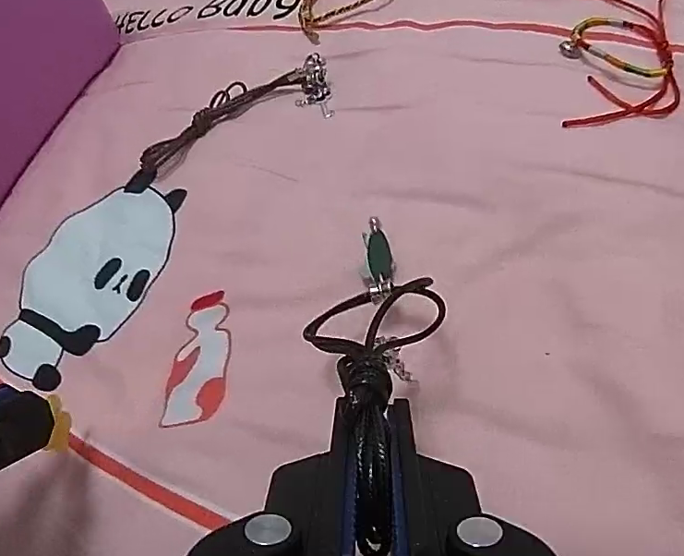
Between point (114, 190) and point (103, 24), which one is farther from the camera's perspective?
point (103, 24)

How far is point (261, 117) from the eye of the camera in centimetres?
26.3

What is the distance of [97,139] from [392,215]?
0.206 meters

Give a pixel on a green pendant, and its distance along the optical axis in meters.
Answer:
(379, 256), 0.189 meters

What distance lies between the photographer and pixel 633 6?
23.1 centimetres

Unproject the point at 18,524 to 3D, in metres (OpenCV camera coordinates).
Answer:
(-0.128, 0.095, 0.180)

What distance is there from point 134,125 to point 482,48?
19.4 centimetres

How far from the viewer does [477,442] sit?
5.76 inches

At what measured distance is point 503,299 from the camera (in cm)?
16.8

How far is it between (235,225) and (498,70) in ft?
0.431

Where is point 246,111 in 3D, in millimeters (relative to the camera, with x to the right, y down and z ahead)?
(-47, -82, 270)

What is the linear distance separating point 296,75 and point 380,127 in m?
0.066

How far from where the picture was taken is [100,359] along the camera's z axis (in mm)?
211

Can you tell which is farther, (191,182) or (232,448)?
(191,182)

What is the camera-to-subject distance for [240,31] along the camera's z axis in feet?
1.063

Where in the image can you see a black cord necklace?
[373,344]

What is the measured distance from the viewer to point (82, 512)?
0.174 metres

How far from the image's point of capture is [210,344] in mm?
195

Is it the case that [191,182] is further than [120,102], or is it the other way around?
[120,102]
